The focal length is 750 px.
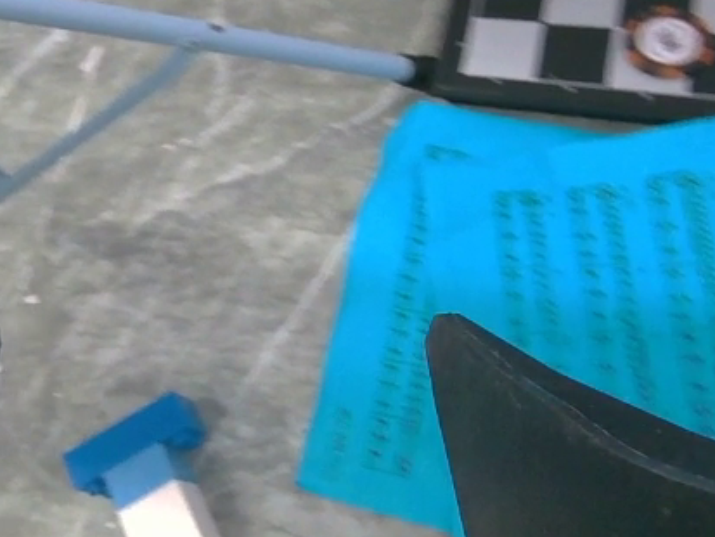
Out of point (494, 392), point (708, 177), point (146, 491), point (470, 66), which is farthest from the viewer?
point (470, 66)

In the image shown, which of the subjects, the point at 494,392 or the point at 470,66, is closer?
the point at 494,392

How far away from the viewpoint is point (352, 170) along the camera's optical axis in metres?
0.420

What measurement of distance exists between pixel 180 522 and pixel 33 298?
6.53 inches

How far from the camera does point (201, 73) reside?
455 mm

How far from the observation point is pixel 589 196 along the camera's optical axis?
1.287ft

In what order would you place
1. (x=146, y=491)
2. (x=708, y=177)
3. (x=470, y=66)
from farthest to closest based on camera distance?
(x=470, y=66), (x=708, y=177), (x=146, y=491)

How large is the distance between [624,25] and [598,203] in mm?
97

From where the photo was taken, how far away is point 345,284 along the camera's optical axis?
393 millimetres

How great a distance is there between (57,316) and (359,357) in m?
0.174

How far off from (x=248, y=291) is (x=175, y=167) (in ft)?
0.305

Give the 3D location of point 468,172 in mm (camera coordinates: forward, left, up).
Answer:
(399, -55, 50)

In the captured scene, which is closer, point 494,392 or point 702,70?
point 494,392

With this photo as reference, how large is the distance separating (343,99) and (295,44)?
0.262 ft

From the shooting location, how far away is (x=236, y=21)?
46.5 centimetres

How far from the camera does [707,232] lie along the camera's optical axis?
379 mm

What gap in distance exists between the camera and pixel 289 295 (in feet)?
1.312

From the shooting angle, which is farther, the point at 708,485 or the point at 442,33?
the point at 442,33

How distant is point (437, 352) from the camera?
0.498 ft

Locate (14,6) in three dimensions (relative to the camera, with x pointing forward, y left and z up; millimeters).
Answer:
(275, 135, 104)

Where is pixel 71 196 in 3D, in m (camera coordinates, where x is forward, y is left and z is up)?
(0.436, 0.174, 0.043)

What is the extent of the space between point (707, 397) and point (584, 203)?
103 millimetres

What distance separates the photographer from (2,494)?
0.379m
